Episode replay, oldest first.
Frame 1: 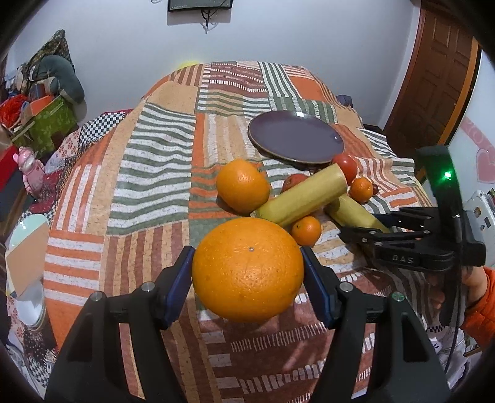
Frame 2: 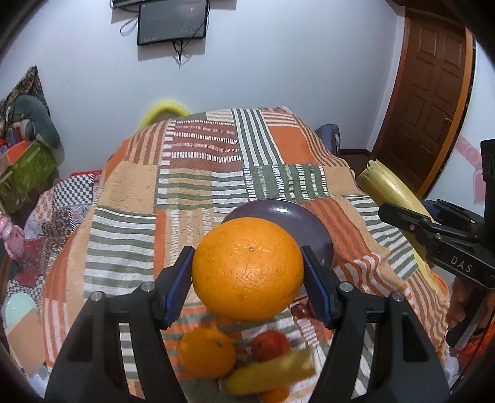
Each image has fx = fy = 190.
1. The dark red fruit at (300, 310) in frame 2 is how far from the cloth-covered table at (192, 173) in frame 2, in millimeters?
335
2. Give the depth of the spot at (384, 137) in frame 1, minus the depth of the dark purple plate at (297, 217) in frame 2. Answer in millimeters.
103
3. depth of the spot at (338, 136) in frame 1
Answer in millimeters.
351
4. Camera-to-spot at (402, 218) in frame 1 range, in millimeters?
176
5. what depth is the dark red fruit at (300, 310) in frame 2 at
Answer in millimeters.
217
